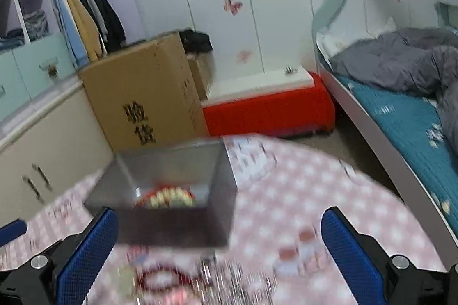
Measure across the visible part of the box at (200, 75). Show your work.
Real size ≈ 27.2 cm
Opposite edges: (196, 54), (206, 99)
Apparent size = √((206 - 196)² + (99 - 54)²) = 46 px
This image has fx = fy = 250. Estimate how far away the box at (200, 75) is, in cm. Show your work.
Depth = focal length · real size / apparent size = 250 · 27.2 / 46 = 147.8 cm
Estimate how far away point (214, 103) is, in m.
1.464
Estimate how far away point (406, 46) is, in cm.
102.8
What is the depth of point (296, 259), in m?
0.197
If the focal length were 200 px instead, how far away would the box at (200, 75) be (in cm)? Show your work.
Depth = focal length · real size / apparent size = 200 · 27.2 / 46 = 118.3 cm
